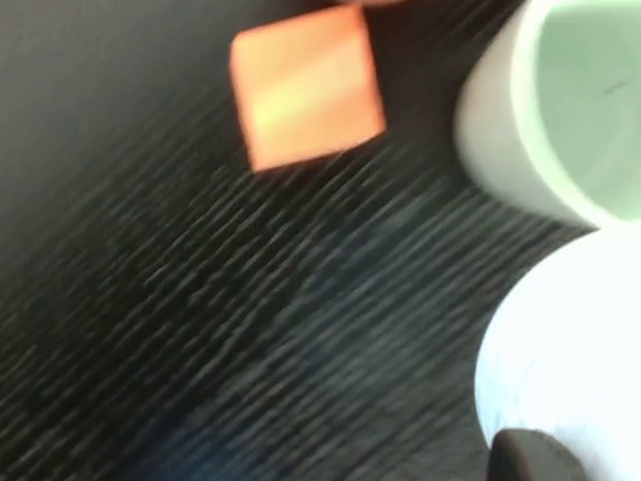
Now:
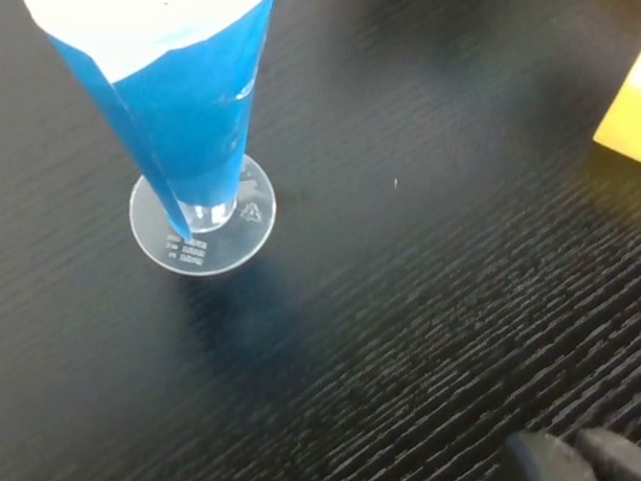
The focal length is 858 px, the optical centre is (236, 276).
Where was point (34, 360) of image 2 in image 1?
out of view
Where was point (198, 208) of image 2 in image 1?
out of view
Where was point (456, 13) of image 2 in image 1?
[438, 299]
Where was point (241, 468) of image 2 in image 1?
out of view
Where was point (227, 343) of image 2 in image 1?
out of view
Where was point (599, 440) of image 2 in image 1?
on the gripper
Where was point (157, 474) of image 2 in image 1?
out of view
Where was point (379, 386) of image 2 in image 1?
out of view
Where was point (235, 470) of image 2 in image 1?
out of view
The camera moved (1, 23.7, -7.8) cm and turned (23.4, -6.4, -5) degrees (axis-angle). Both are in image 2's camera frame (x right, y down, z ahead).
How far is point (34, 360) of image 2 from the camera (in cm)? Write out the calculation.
In image 1: out of view, so can't triangulate
Estimated depth ~ 29.1 cm
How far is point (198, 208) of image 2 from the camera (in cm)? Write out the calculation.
In image 1: out of view, so can't triangulate
Estimated depth ~ 28.1 cm
